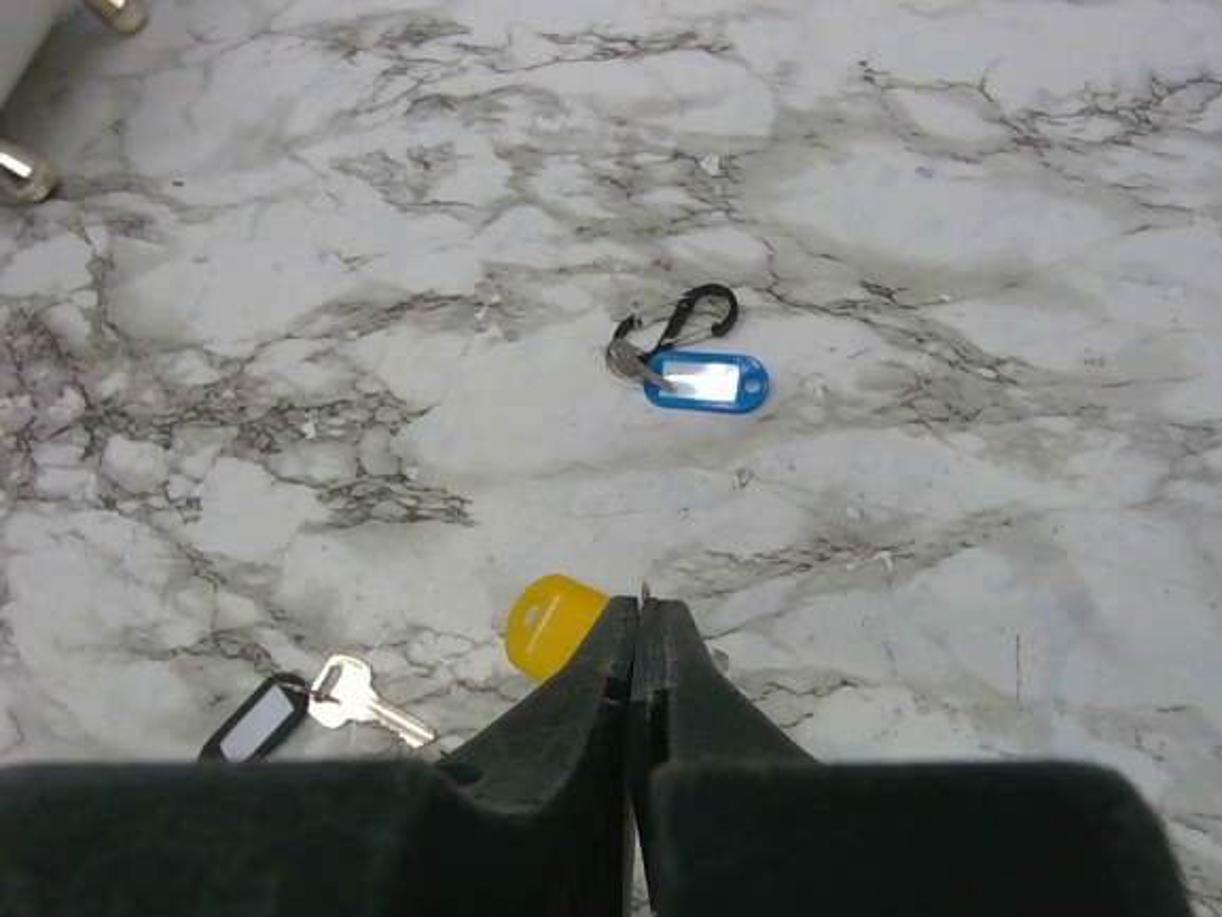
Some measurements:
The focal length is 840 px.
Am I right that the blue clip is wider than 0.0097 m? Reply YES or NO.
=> YES
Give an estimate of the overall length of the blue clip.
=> 0.040 m
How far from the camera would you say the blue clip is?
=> 0.314 m
